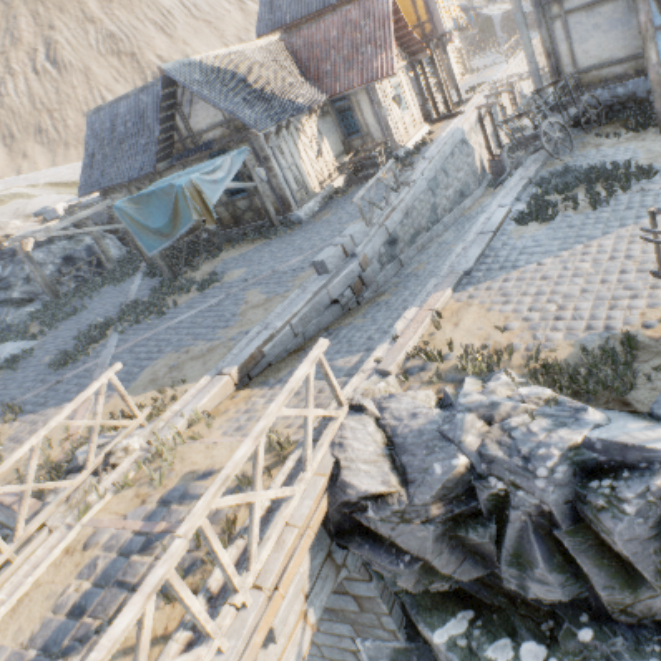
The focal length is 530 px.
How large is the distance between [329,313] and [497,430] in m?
6.82

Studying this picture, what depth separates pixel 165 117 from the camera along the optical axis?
60.4 feet

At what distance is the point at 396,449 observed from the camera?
22.5 feet

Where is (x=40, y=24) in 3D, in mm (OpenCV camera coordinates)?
(-42611, -45661, 77819)

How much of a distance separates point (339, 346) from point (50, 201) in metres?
27.3

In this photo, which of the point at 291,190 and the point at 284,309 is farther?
the point at 291,190

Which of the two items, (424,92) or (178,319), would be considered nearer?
(178,319)

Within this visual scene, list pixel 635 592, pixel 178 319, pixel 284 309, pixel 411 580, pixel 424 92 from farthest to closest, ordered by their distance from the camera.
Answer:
1. pixel 424 92
2. pixel 178 319
3. pixel 284 309
4. pixel 411 580
5. pixel 635 592

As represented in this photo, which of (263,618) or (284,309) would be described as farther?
(284,309)

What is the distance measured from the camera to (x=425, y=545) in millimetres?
6412

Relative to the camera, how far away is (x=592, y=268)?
842 centimetres

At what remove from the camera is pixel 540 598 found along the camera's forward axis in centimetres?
656

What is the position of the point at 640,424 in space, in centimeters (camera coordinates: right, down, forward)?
(329, 97, 550)

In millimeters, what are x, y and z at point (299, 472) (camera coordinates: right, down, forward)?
(-337, 1728, 7153)

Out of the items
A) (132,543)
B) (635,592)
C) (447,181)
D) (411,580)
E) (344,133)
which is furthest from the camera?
(344,133)

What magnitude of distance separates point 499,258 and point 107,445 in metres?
7.79

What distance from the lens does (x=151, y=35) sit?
74.8m

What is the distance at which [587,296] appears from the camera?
7840 mm

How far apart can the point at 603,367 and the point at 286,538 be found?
427 centimetres

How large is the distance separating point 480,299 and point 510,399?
307cm

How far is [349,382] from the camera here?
8.53 meters

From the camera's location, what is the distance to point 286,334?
457 inches

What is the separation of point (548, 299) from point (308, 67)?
1755 cm
